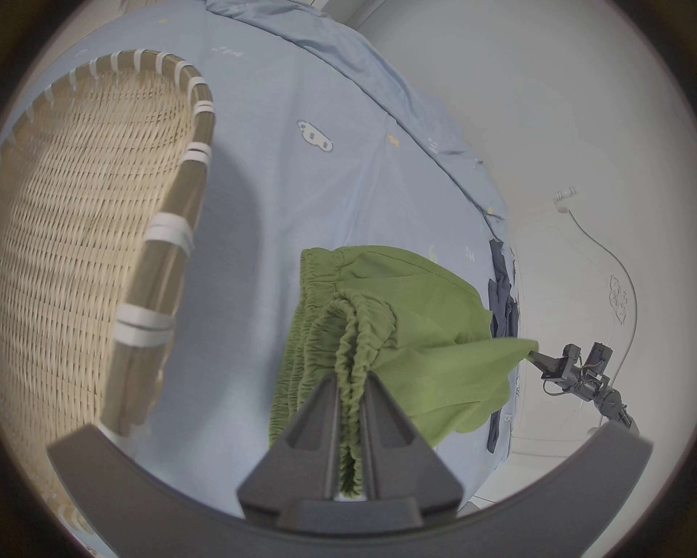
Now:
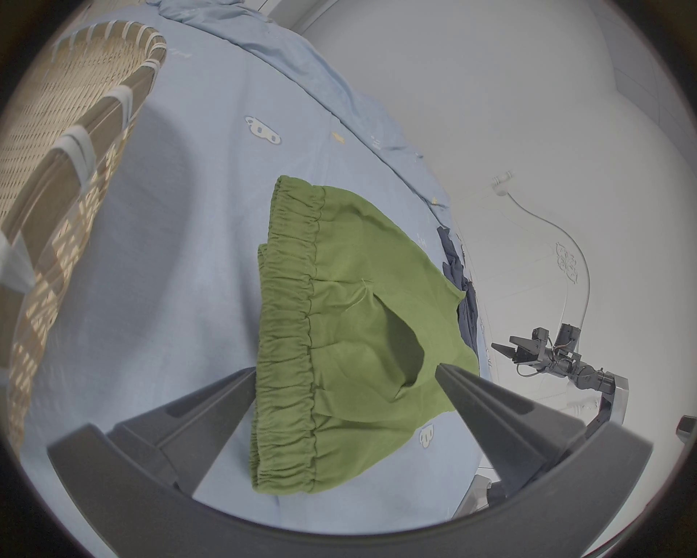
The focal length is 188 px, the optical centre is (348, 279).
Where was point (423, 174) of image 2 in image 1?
[481, 182]
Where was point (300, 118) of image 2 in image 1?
[355, 120]
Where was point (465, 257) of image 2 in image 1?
[516, 275]
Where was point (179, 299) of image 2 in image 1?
[226, 301]
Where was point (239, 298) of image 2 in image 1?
[278, 304]
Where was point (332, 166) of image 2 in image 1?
[384, 173]
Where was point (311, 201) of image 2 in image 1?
moved
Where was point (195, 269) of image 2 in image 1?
[243, 276]
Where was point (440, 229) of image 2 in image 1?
[493, 242]
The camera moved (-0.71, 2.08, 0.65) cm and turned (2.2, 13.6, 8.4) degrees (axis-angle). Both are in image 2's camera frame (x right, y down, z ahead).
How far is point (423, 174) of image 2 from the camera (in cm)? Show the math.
Same point in image 1: (481, 182)
Lens distortion: too large to triangulate
Estimated depth ≈ 61.7 cm
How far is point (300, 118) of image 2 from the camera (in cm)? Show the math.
Same point in image 1: (355, 120)
Lens distortion: too large to triangulate
Estimated depth ≈ 24.0 cm
